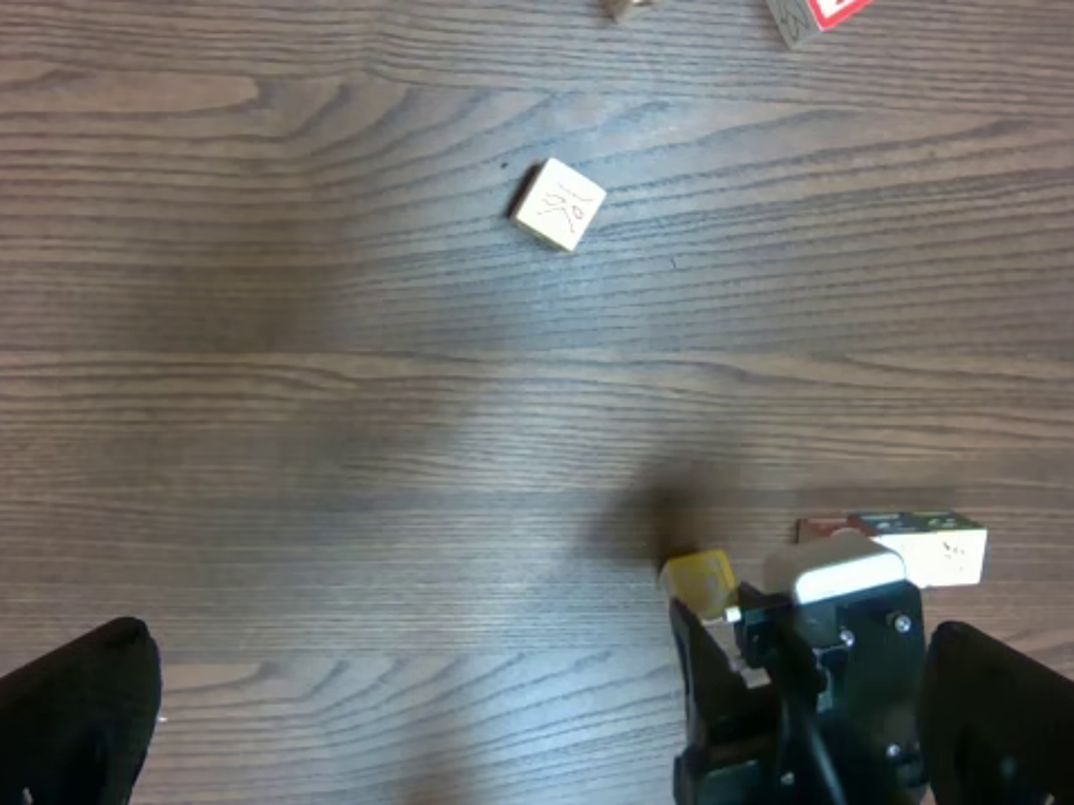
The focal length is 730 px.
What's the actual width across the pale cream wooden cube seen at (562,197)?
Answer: 1.1 in
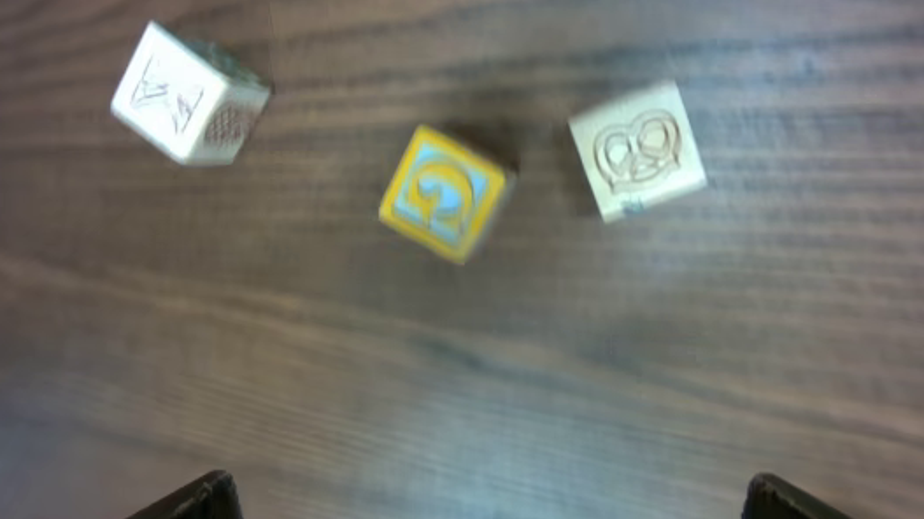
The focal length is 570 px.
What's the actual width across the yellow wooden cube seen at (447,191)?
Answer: 1.2 in
